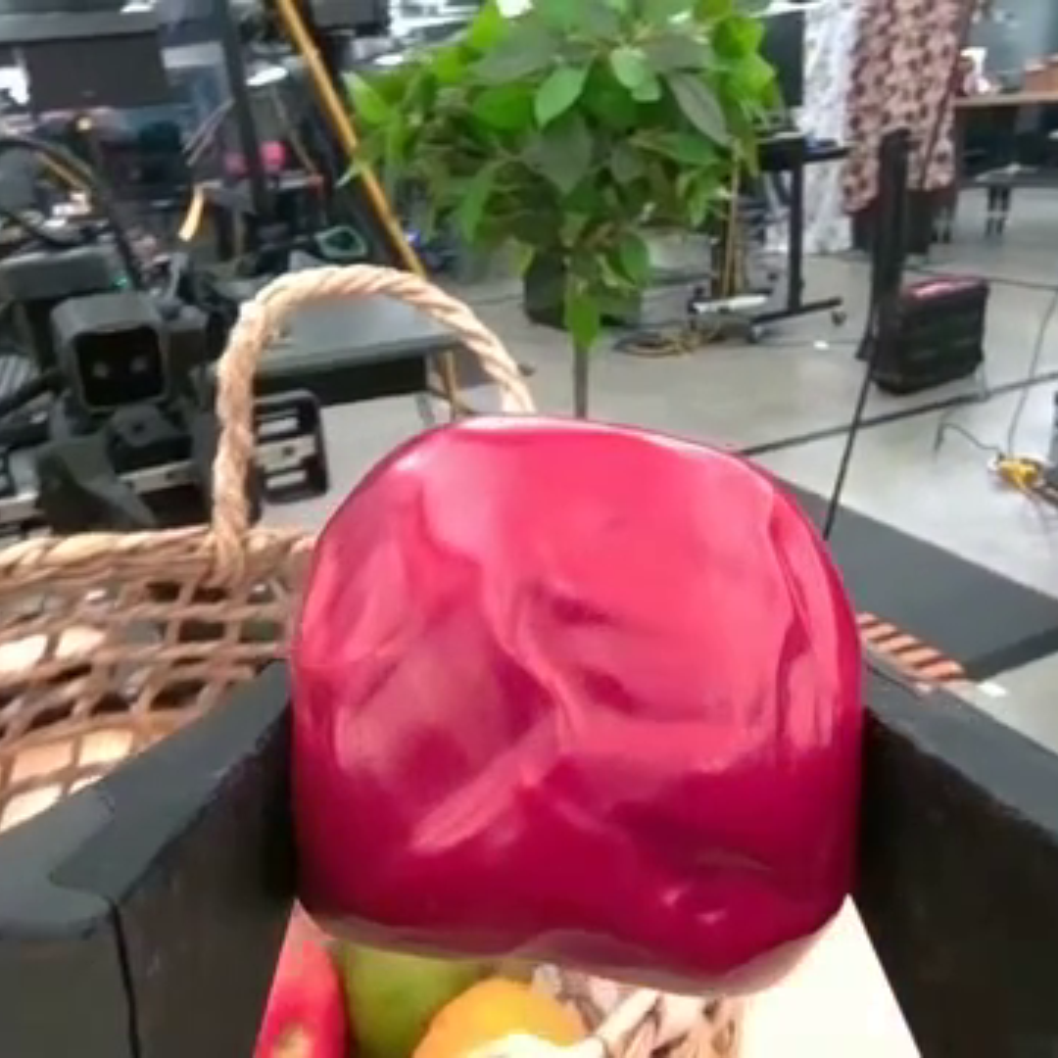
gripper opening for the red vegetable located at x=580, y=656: 5.4 cm
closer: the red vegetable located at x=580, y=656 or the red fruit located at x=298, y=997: The red vegetable
